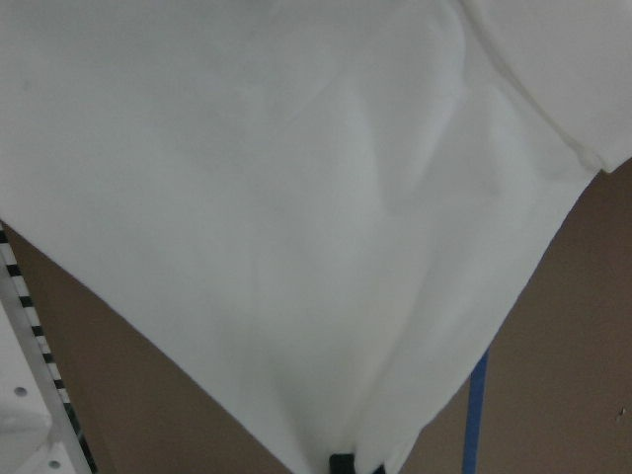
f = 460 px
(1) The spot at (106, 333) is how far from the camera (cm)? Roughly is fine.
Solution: 26 cm.
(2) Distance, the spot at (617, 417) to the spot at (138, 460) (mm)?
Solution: 336 mm.
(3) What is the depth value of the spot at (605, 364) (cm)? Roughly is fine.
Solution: 31 cm.
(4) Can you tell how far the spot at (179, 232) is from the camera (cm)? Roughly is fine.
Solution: 22 cm.
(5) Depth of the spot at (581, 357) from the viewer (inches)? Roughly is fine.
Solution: 12 in.
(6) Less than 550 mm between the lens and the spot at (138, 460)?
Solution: Yes.
